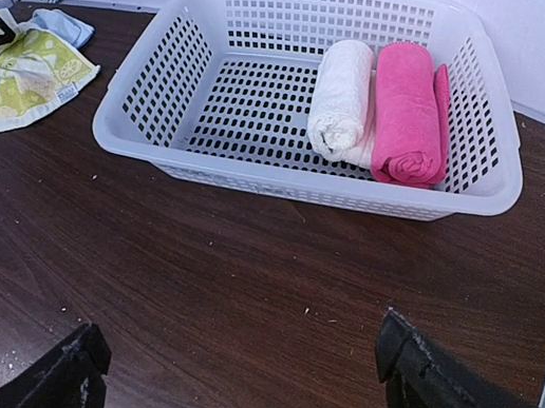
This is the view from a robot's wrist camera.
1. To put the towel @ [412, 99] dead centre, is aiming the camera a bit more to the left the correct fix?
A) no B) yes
A
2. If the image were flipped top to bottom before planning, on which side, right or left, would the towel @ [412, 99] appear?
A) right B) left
A
